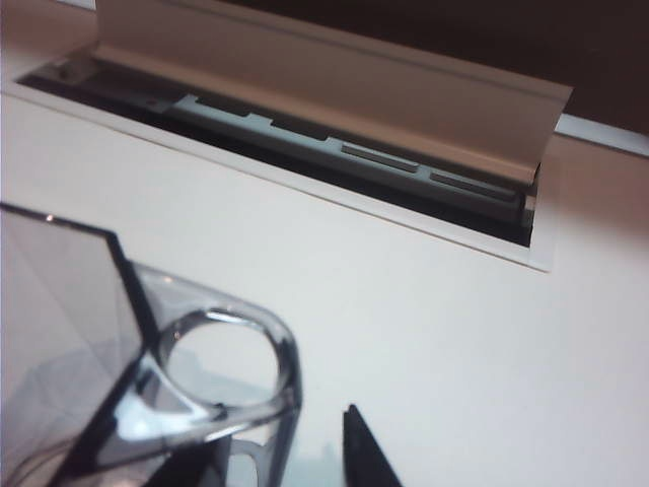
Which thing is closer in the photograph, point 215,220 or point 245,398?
point 245,398

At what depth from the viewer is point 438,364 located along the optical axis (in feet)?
0.661

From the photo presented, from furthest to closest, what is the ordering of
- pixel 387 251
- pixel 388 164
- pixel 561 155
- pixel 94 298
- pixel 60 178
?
pixel 561 155
pixel 388 164
pixel 60 178
pixel 387 251
pixel 94 298

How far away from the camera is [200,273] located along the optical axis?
227 mm

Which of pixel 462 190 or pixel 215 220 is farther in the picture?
pixel 462 190

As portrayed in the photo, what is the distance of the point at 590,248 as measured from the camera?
265 millimetres

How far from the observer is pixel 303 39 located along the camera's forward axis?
0.326 meters

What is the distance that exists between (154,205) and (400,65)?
18.3cm

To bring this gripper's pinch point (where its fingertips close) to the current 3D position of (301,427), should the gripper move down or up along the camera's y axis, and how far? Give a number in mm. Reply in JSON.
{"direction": "down", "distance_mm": 34}

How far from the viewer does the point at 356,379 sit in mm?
193

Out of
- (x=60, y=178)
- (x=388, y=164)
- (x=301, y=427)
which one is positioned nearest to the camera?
(x=301, y=427)

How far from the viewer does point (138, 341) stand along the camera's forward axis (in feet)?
0.636

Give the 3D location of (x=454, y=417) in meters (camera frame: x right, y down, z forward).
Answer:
(0.050, 0.070, 0.185)

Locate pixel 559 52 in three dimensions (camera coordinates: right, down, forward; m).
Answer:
(0.151, -0.126, 0.307)

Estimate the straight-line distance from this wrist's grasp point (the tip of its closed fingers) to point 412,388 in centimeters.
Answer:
10.8

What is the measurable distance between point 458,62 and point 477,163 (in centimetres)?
6.8

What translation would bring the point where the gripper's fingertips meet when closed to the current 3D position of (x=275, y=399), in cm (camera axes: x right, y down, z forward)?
(-1.3, 2.5, 8.8)

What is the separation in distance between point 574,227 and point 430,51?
148 millimetres

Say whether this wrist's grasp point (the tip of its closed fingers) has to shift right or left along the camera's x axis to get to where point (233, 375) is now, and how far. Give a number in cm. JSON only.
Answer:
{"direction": "left", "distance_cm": 3.1}

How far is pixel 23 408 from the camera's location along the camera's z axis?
0.547ft

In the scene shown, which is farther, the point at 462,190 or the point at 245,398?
the point at 462,190

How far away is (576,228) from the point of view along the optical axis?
0.277 meters

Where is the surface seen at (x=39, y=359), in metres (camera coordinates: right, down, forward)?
(-0.116, 0.047, 0.184)

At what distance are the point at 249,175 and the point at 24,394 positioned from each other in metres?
0.165

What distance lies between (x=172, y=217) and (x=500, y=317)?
17.8 centimetres

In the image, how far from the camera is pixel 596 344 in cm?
21.7

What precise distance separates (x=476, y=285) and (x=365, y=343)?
7.0cm
